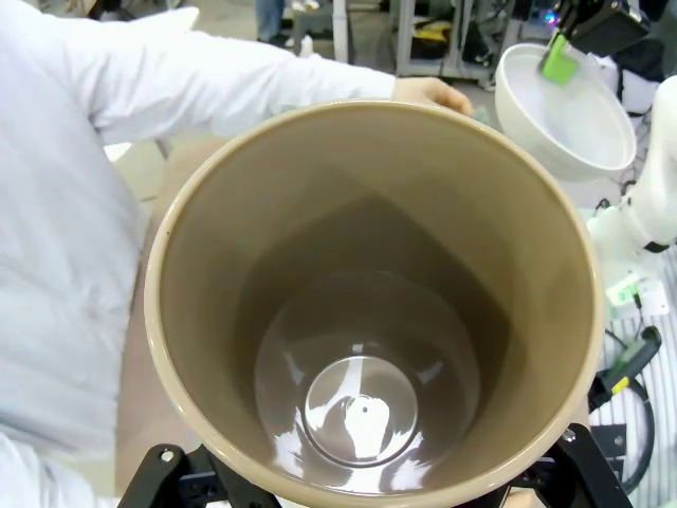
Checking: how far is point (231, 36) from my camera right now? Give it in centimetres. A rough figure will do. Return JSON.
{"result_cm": 224}
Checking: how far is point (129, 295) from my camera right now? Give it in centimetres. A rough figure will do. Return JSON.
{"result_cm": 47}
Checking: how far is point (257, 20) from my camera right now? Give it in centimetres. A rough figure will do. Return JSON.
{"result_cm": 210}
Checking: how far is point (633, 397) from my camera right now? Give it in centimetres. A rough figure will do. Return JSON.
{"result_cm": 54}
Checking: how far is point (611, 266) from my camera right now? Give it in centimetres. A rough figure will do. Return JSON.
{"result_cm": 57}
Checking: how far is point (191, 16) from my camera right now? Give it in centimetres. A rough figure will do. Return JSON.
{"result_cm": 83}
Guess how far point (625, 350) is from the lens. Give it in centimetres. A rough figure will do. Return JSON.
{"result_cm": 55}
